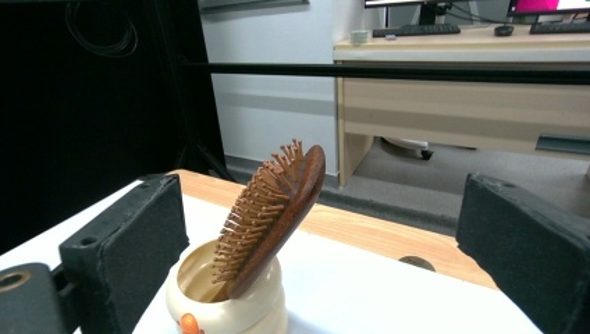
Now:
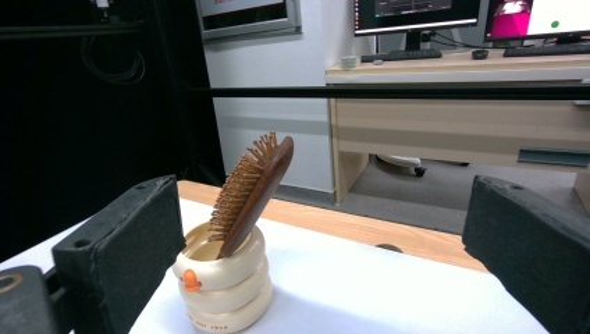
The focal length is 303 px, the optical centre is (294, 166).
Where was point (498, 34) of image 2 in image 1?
[524, 7]
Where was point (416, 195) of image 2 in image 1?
[423, 179]
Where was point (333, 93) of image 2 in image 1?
[342, 72]
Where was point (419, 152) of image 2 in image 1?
[430, 136]
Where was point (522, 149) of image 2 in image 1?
[542, 136]
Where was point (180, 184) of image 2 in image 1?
[181, 176]
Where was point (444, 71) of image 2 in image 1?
[464, 49]
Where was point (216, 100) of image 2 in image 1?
[214, 76]
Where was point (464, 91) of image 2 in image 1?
[489, 73]
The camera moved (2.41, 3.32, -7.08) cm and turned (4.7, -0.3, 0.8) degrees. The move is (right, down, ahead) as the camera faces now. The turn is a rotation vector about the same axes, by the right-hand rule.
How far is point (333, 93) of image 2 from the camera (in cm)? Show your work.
In image 1: (342, 72)
Lens distortion: small
Without the rotation = (342, 72) rotated by (-4.7, 0.3, -0.8) degrees = (341, 98)
Parallax in x = 341 - 333 = 8 px, too small to triangulate
Depth ≈ 113.4 cm
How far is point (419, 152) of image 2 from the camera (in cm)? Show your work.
In image 1: (430, 136)
Lens distortion: small
Without the rotation = (430, 136) rotated by (-4.7, 0.3, -0.8) degrees = (431, 159)
Parallax in x = 431 - 419 = 12 px
Pixels from centre = 431 - 294 = 137 px
Depth = (focal length × move right - pixels from centre × move ahead) / parallax = (303 × 2.41 - 137 × (-7.08)) / 12 = (730.23 - (-969.96)) / 12 = 1700.19 / 12 = 141.7 cm
